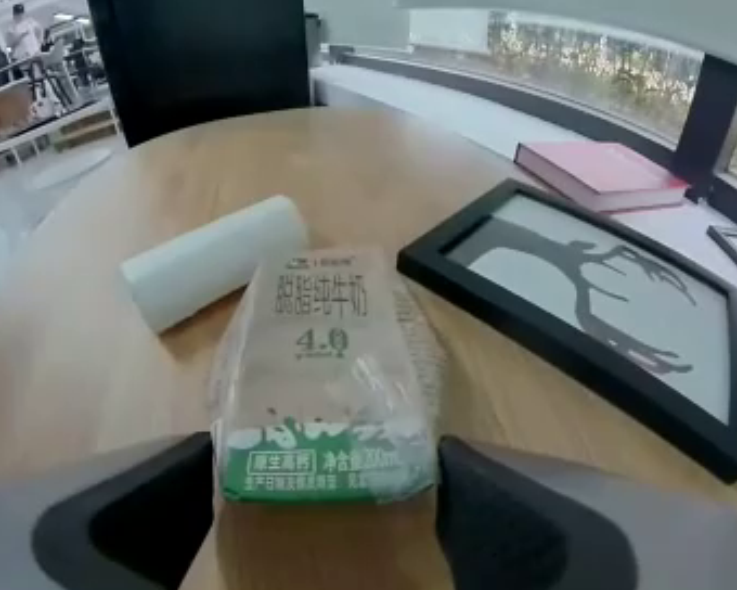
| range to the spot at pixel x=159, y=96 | 19.2 inches |
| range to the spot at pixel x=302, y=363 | 3.8 inches |
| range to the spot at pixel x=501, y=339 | 6.2 inches |
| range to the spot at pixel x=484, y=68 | 34.2 inches |
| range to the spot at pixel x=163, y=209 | 9.7 inches |
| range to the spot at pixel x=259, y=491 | 2.8 inches |
